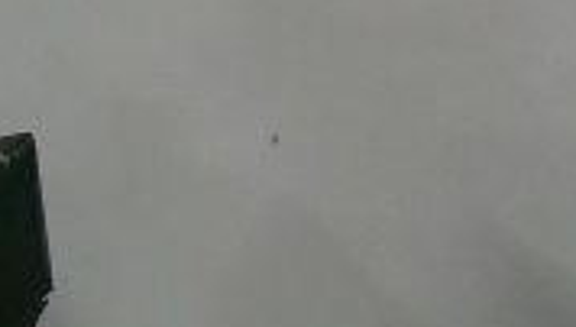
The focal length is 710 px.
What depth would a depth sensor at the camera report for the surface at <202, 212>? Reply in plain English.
Depth: 13.2 cm.
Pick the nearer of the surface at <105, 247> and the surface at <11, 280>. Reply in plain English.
Going with the surface at <11, 280>.
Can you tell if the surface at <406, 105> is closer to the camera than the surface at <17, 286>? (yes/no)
no
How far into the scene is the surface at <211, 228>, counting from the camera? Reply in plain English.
Around 13.1 cm.
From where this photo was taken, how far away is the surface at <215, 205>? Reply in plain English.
13.3 cm from the camera.
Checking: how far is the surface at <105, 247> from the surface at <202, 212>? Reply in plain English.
Around 1.8 cm, point to point.
